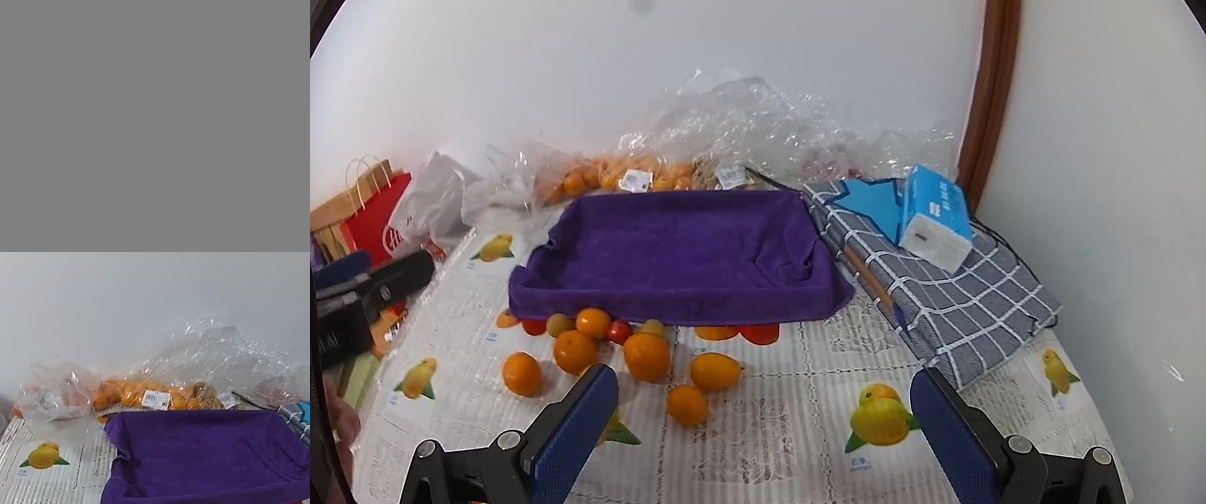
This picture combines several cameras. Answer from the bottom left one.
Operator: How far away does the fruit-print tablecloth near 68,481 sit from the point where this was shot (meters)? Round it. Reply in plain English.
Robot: The fruit-print tablecloth near 68,481 sits 0.33 meters from the camera.
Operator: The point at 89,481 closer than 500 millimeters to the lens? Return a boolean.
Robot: true
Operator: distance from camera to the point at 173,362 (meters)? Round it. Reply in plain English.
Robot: Relative to the camera, the point at 173,362 sits at a depth of 0.58 meters.
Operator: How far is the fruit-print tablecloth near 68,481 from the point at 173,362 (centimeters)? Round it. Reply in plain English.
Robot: The distance of the fruit-print tablecloth near 68,481 from the point at 173,362 is about 36 centimeters.
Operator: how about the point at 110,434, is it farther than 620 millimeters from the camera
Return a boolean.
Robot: false
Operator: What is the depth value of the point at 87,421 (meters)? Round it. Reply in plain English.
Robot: Measured from the camera, the point at 87,421 is 0.47 meters away.
